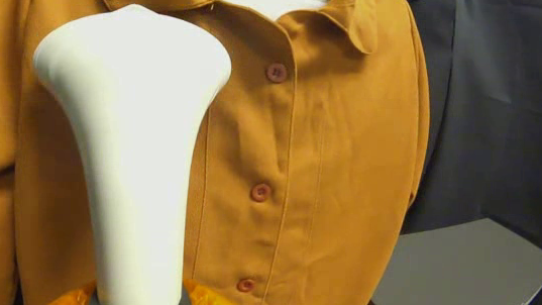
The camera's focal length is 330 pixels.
<question>How far away does the jacket seen at (297, 165) sit from the point where this was shot? (in meters)</question>
<answer>0.262 metres.</answer>
<question>What's the z-distance of the garment steamer seen at (135, 165) from the camera? (in meters)</question>
<answer>0.099 metres.</answer>
<question>From this vantage point, how far off is the surface at (212, 3)? (in meters)</question>
<answer>0.195 metres.</answer>
<question>camera distance: the surface at (384, 234) less than the surface at (114, 133)? (Y/N)</question>
<answer>N.</answer>
<question>If I'm looking through this camera, how far away is the surface at (396, 129)? (in meters)</question>
<answer>0.306 metres.</answer>
<question>Determine whether the surface at (333, 258) is positioned at a distance of less than 0.2 metres from the camera. (Y/N)</question>
<answer>N.</answer>
